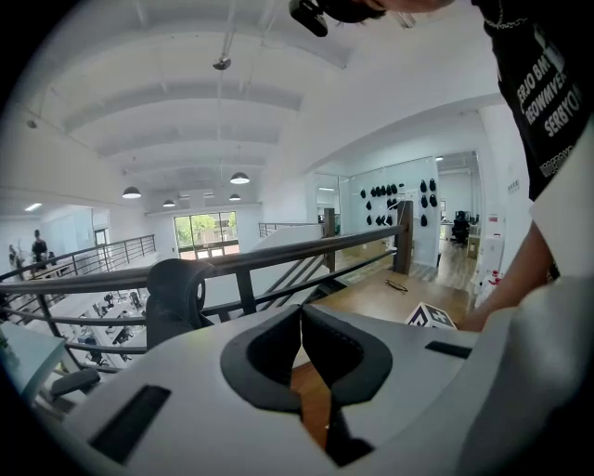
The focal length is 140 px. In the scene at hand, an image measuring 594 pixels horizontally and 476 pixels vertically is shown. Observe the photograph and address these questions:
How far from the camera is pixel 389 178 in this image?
93.33 inches

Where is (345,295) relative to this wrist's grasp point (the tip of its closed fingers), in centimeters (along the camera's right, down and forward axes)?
(24.0, 24.5, 56.1)

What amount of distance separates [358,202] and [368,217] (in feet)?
1.472

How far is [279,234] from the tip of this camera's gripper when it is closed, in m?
1.985

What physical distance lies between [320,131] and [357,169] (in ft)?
4.521

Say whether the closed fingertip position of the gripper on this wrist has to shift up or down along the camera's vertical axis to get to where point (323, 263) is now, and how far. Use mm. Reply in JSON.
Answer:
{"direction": "down", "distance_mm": 394}

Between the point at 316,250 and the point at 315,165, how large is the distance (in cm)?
207.8

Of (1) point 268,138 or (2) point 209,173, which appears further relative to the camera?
(2) point 209,173

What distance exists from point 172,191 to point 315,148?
185.01 inches

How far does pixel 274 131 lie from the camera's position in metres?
2.736

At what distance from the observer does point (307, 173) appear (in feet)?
8.795

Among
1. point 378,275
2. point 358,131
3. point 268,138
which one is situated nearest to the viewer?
point 378,275

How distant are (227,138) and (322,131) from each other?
216.7cm

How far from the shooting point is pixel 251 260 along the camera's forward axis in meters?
0.558

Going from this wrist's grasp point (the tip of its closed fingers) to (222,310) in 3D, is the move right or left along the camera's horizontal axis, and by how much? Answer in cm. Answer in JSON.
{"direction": "left", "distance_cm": 34.5}

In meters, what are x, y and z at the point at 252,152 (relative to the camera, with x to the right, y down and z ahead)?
(-1.214, -2.301, 3.385)

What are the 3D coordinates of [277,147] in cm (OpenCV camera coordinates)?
(-51.8, -227.9, 317.1)

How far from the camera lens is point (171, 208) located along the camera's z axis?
370.9 cm

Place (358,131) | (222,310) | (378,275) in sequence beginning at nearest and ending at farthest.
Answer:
(222,310) → (378,275) → (358,131)

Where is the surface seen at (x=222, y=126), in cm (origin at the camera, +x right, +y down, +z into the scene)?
(-153.0, -225.0, 220.8)

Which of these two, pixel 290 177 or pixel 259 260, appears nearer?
pixel 259 260

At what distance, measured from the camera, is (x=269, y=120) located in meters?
2.333

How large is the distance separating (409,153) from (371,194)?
1125mm

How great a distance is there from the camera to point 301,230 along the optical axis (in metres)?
2.160

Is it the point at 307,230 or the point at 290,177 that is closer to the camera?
the point at 307,230

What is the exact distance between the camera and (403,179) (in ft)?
6.987

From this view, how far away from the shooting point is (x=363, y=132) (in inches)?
54.58
